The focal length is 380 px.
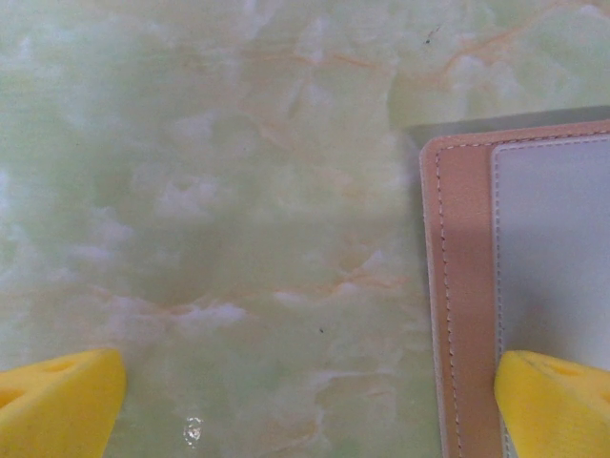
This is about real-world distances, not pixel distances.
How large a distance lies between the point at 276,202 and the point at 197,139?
2.6 cm

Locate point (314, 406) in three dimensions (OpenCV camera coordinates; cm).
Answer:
(0.2, 4.6, 9.6)

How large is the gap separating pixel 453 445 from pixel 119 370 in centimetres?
8.6

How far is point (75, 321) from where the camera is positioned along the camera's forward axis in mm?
96

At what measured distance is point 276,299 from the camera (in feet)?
0.315

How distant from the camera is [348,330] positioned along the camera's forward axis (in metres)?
0.096

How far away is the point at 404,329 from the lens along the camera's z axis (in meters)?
0.096

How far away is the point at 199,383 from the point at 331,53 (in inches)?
3.61

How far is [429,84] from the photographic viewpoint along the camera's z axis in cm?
9.7

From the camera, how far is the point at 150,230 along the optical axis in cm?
9.6

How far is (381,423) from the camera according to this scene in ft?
0.315

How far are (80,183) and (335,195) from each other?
66mm

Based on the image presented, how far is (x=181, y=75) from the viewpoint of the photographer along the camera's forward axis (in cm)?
9.7

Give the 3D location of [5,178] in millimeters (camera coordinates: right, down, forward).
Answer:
(-78, -13, 96)

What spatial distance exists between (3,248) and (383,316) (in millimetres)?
100

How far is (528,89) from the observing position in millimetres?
98

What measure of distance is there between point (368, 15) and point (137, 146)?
0.227 feet

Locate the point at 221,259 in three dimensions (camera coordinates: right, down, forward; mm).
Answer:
(-21, 8, 96)
